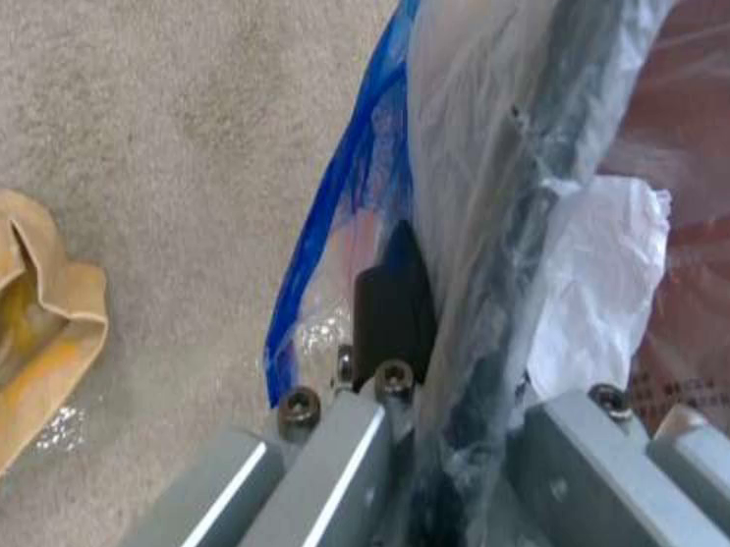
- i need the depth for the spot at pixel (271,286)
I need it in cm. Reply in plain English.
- About 43.8 centimeters.
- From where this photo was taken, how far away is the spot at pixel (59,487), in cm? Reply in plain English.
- Estimated at 39.7 centimeters.
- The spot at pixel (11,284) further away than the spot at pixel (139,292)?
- no
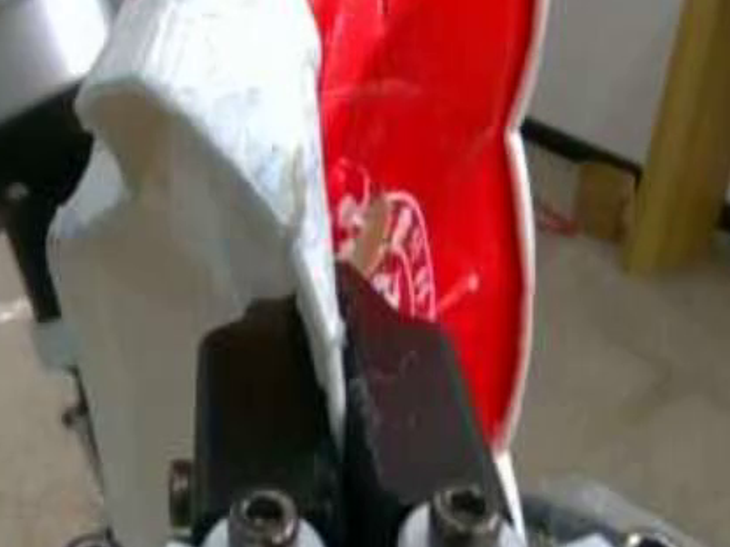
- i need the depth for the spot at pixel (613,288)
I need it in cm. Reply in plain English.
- About 175.7 centimeters.
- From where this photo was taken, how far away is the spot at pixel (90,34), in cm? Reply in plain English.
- Estimated at 25.6 centimeters.
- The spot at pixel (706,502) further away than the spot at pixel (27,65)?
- yes
